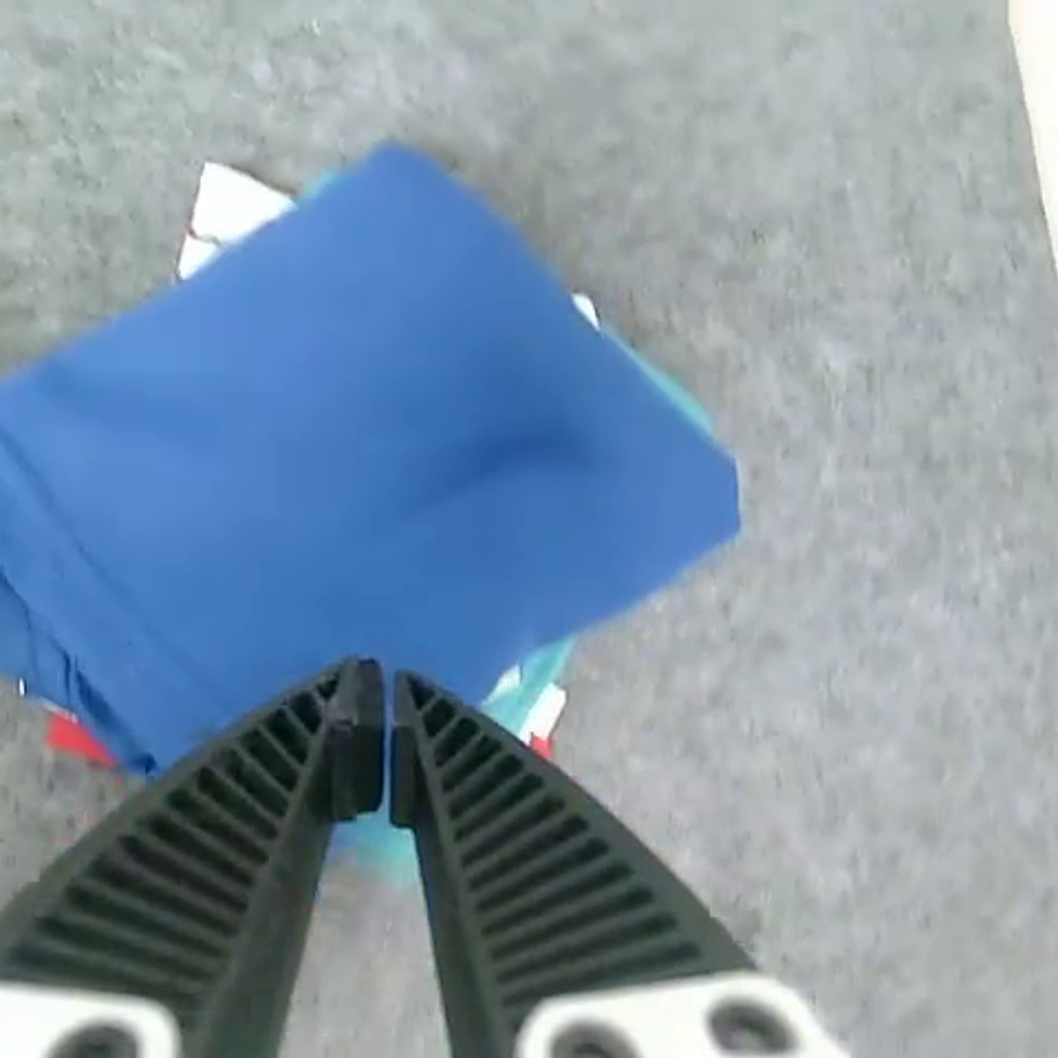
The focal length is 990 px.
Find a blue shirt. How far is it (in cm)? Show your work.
Position in the image: (342, 463)
Edge pixels: (10, 676), (591, 325)
Size in pixels = sqrt((591 - 10)**2 + (676 - 325)**2) = 679 px
Actual size ~ 17.0 cm
Depth = focal length * actual size / size in pixels = 990 * 17.0 / 679 = 24.8 cm
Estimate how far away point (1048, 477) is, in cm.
40.5
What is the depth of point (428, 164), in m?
0.27
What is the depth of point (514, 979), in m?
0.08
